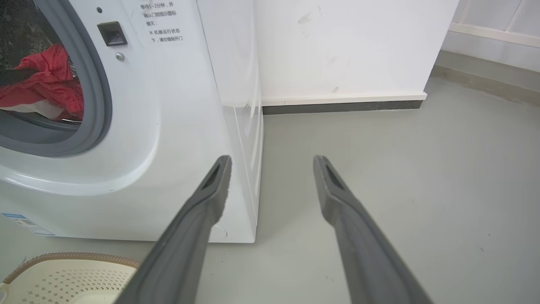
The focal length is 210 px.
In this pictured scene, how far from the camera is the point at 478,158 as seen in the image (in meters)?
0.660

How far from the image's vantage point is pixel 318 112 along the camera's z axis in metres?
0.926

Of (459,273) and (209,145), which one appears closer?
(209,145)

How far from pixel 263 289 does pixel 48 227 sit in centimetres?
54.9

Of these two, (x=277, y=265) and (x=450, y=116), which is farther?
(x=450, y=116)

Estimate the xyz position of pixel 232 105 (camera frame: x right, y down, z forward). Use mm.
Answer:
(-52, -63, 294)

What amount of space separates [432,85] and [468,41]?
368 mm

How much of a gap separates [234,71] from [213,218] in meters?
0.281

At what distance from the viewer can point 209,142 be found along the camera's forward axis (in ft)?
0.907

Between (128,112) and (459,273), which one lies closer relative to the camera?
(128,112)

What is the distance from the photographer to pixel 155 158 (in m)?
0.298

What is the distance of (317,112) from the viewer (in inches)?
36.50

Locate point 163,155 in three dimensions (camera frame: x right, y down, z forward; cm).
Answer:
(-15.0, 0.9, 29.4)

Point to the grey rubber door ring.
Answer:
(99, 106)

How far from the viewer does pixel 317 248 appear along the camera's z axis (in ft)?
1.640

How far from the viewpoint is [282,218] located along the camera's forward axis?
0.566 meters

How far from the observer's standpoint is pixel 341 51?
748mm

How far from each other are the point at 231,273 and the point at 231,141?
13.85 inches
